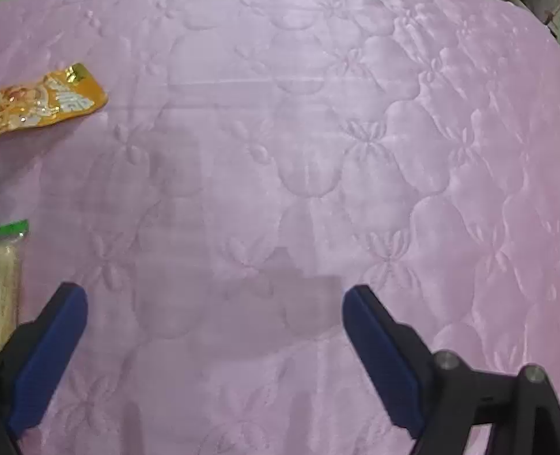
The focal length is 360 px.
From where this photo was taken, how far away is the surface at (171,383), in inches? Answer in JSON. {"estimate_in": 6.0}
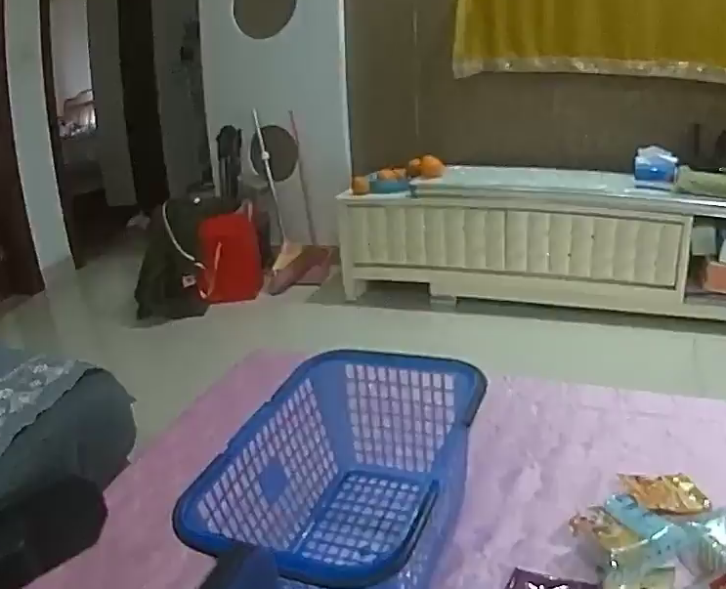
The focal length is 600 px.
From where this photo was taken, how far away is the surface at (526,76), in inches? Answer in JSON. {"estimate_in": 76.8}
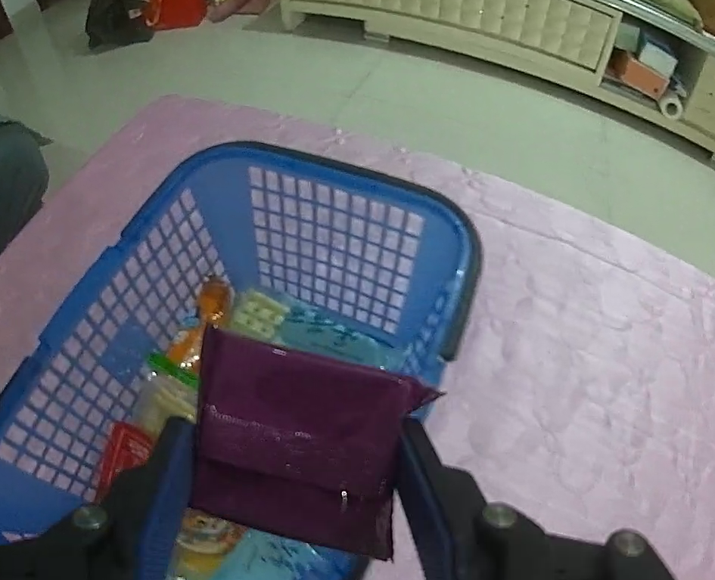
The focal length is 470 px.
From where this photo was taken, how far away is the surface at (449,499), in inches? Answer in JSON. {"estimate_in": 3.2}
